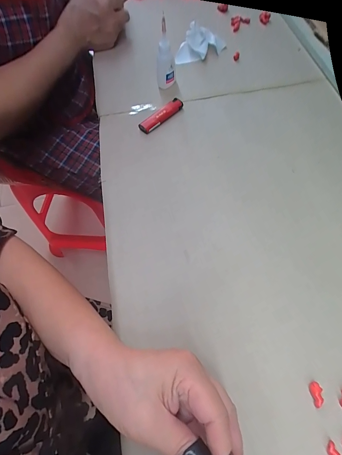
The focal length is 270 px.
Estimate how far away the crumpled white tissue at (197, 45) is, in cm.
44.8
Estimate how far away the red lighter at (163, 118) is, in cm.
38.8
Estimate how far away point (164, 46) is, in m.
0.380
